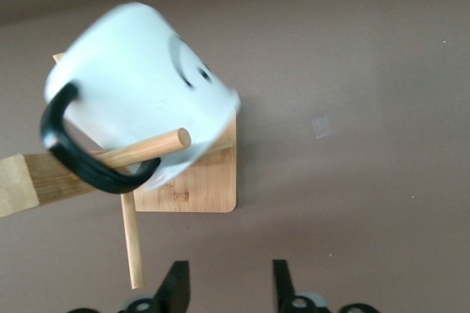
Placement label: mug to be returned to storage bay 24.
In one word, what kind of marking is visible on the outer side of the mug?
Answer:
Face
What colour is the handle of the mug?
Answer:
The handle of the mug is black.
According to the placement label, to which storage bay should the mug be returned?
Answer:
Storage bay 24
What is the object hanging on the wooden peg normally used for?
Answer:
It is normally used for drinking beverages.
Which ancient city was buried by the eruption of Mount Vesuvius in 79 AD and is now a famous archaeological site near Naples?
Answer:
The ancient city was Pompeii.
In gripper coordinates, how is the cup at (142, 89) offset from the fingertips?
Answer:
4.9 cm left, 9.8 cm up, 1.8 cm forward
